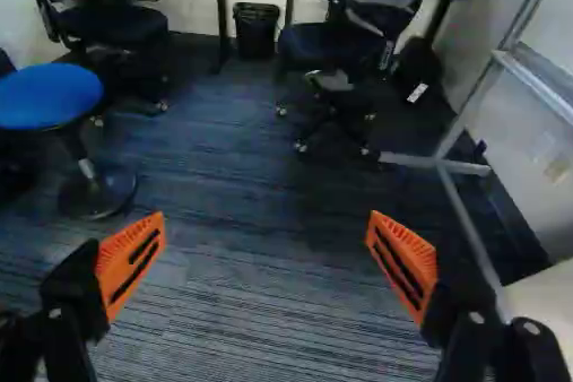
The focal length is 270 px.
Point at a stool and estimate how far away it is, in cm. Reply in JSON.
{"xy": [41, 98], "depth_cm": 82.4}
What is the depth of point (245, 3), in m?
2.216
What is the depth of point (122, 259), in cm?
13.4
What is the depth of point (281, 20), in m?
2.331
